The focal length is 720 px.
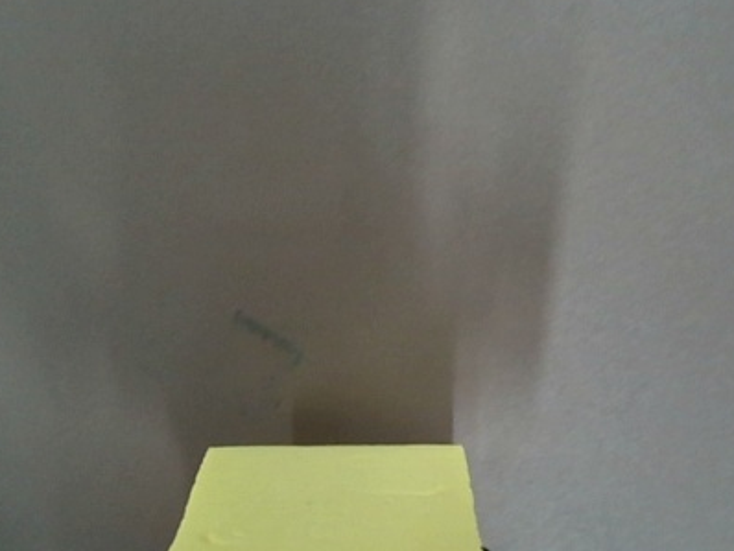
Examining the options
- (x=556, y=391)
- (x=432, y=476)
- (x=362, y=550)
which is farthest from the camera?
(x=556, y=391)

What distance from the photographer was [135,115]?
0.17 metres

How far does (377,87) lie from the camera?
0.546 feet

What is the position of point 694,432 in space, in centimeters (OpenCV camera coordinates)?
(8.3, 4.0, 17.6)

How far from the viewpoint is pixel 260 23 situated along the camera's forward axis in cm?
16.6

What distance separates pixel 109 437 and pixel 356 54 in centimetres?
11.7

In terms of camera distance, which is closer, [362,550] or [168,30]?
[362,550]

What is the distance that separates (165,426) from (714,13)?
6.44 inches

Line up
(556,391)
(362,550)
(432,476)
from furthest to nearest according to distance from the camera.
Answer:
1. (556,391)
2. (432,476)
3. (362,550)

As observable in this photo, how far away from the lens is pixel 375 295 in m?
0.18

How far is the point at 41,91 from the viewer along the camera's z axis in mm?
173

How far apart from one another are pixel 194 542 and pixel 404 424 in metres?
0.07

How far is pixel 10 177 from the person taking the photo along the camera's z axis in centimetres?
17.7

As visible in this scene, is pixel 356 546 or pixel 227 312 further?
pixel 227 312

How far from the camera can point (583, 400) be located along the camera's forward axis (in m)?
0.18

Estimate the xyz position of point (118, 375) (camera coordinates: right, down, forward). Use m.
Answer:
(-0.065, 0.026, 0.185)

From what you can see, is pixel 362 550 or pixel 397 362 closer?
pixel 362 550

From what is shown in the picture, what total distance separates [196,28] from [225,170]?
0.03 metres

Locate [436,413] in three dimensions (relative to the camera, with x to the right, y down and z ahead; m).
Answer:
(0.018, 0.036, 0.181)

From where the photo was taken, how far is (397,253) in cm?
17.3

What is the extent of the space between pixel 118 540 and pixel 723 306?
6.72 inches

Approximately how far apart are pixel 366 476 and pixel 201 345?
56mm

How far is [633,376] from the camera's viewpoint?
17.5 cm
